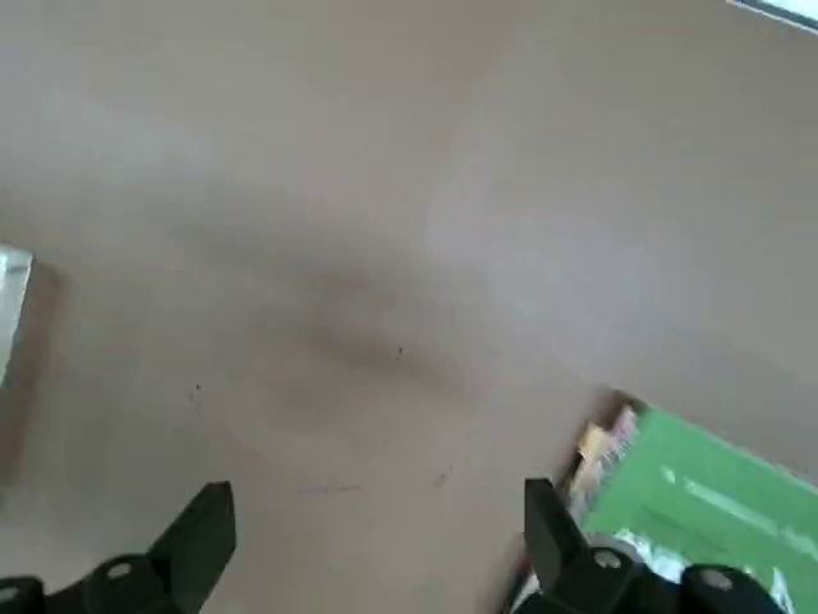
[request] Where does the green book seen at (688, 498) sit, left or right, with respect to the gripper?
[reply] Aligning the TCP with the green book seen at (688, 498) requires a shift to the right.
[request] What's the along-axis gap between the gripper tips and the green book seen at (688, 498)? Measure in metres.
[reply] Moving straight along its axis, the tool tip reaches the level of the green book seen at (688, 498) after 0.145 metres.
